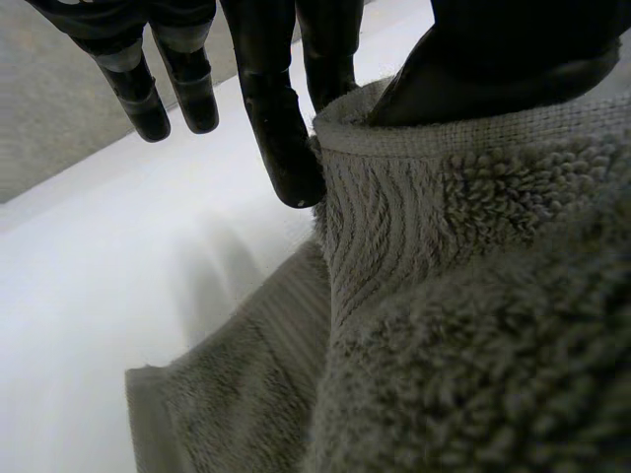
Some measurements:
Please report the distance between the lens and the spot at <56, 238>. It's 35 centimeters away.
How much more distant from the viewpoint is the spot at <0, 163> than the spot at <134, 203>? Close to 14 centimeters.
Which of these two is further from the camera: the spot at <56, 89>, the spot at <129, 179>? The spot at <56, 89>, I'd say.
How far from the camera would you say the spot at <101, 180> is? Approximately 44 centimeters.
